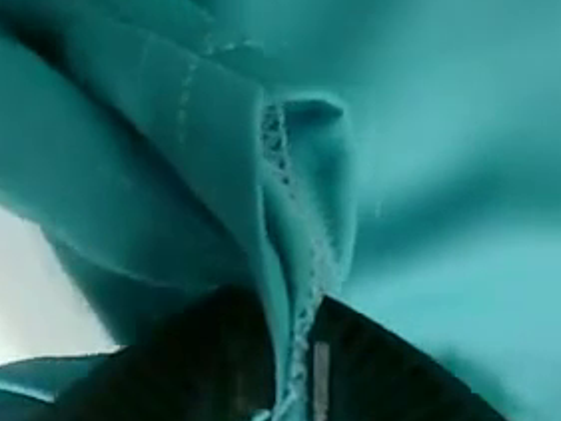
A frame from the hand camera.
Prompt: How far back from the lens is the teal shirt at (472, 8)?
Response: Approximately 144 mm.

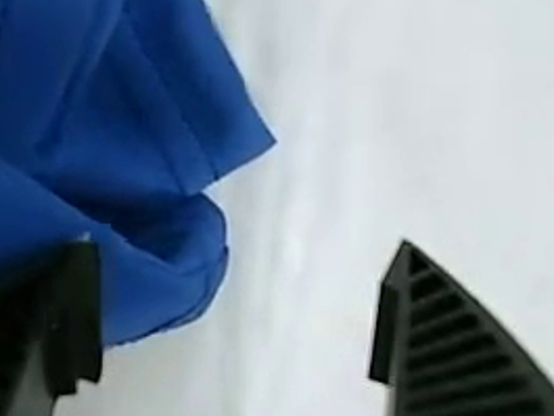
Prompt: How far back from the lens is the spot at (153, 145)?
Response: Approximately 151 mm.

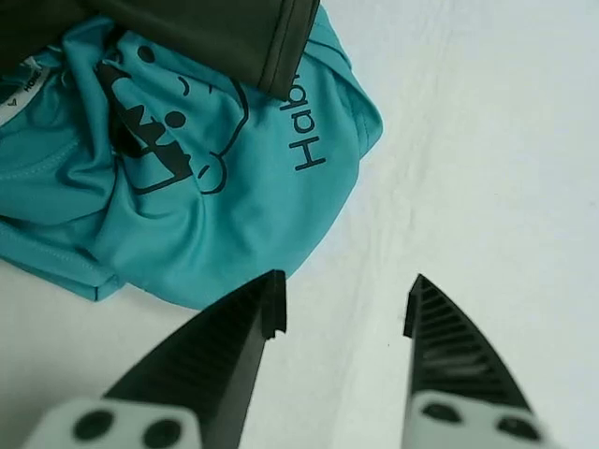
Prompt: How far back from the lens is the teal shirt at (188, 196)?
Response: Approximately 228 mm.

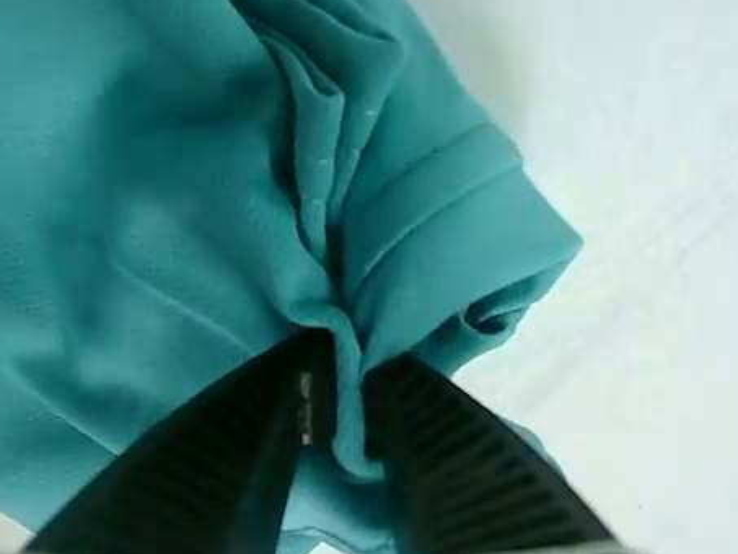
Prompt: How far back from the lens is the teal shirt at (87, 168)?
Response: Approximately 155 mm.

